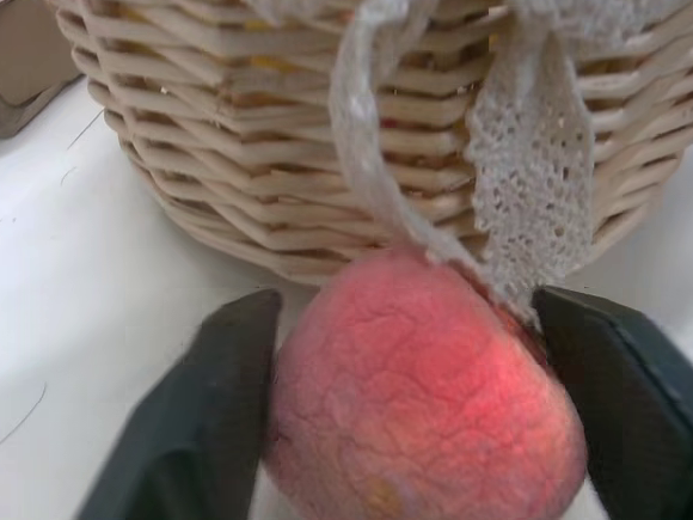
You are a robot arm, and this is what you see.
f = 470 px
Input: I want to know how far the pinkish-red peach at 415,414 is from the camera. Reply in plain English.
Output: That's 6.7 centimeters.
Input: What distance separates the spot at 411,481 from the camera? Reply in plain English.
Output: Somewhere near 6.6 centimeters.
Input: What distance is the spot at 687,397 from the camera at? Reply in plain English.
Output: The spot at 687,397 sits about 6.0 centimeters away.
